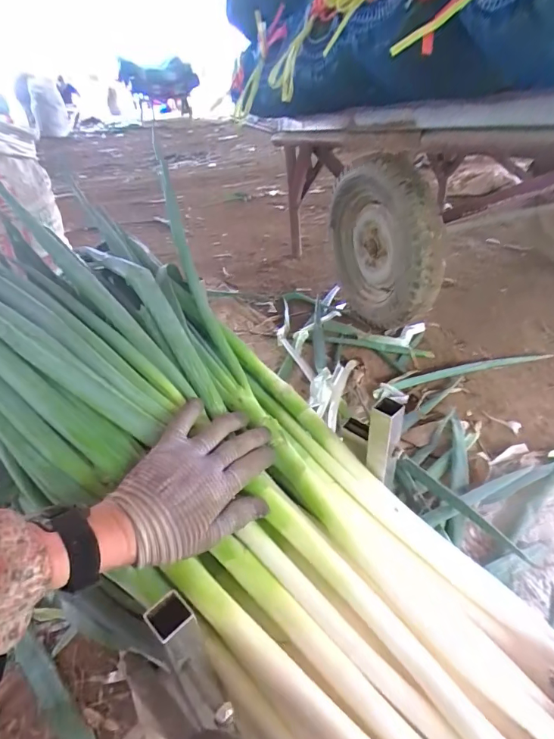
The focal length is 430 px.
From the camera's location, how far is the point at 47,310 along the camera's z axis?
50.7 cm

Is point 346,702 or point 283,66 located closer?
point 346,702

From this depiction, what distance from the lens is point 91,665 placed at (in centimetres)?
64.7

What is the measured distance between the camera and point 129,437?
0.419m

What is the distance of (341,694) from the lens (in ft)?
1.113

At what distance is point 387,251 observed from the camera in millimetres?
1177

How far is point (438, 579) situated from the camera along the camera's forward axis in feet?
1.379

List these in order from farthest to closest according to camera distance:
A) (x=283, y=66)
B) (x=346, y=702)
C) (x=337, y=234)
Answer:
(x=337, y=234) > (x=283, y=66) > (x=346, y=702)

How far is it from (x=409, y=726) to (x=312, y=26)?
1205mm

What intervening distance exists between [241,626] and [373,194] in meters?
1.160

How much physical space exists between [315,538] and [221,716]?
0.157 m

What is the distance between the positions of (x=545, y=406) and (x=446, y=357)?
0.856 feet

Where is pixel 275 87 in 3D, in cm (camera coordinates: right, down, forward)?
(-0.5, -73.5, 112.2)

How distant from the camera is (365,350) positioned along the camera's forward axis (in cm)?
123.7

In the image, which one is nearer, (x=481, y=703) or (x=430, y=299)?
(x=481, y=703)

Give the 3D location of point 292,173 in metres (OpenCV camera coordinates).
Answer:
(0.062, -0.778, 1.712)

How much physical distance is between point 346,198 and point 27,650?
1.267 meters

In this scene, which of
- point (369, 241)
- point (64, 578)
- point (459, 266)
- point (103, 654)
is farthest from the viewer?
point (459, 266)

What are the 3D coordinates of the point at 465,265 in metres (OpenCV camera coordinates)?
(0.794, -0.437, 1.808)

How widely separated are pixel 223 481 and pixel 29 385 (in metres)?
0.223

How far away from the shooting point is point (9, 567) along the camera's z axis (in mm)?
271

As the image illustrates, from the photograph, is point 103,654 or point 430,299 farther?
point 430,299

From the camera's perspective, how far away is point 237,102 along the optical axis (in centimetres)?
139.7
